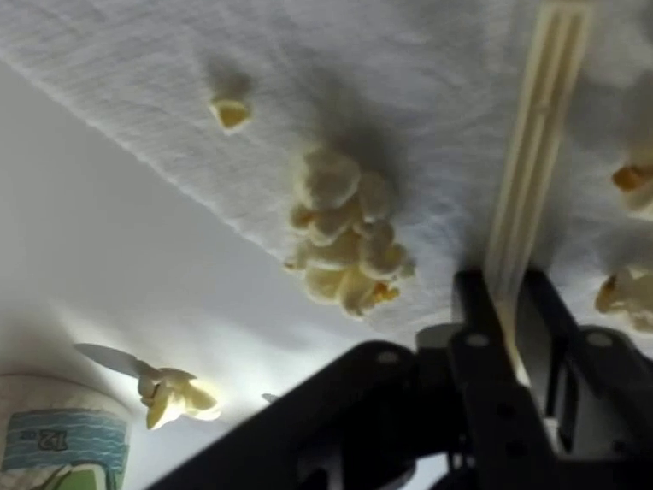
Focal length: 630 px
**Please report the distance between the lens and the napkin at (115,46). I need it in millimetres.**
Approximately 123 millimetres.

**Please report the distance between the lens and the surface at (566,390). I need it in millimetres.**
Approximately 120 millimetres.

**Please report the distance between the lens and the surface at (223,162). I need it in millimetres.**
Approximately 144 millimetres.

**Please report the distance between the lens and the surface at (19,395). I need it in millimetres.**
Approximately 244 millimetres.

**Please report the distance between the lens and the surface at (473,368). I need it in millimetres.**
Approximately 113 millimetres.

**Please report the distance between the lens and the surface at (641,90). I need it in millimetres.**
Approximately 116 millimetres.

